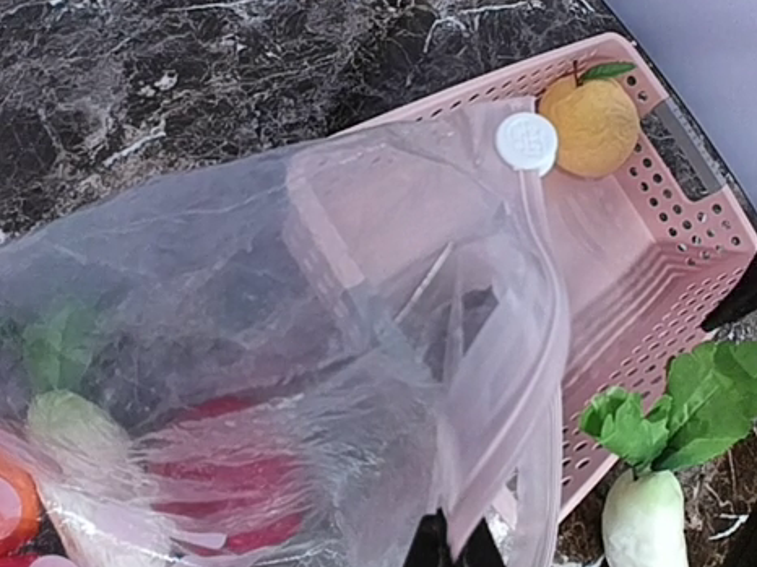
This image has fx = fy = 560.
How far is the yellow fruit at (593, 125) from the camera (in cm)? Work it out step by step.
Physical size: about 6.4 cm
Endpoints: (580, 86), (609, 172)
Size in pixels = sqrt((609 - 580)^2 + (172 - 86)^2) = 91 px
Distance from the camera = focal length * physical size / size in pixels = 560 * 6.4 / 91 = 39.4 cm
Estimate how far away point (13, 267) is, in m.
0.236
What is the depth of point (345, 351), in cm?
28.2
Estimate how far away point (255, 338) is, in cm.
27.4
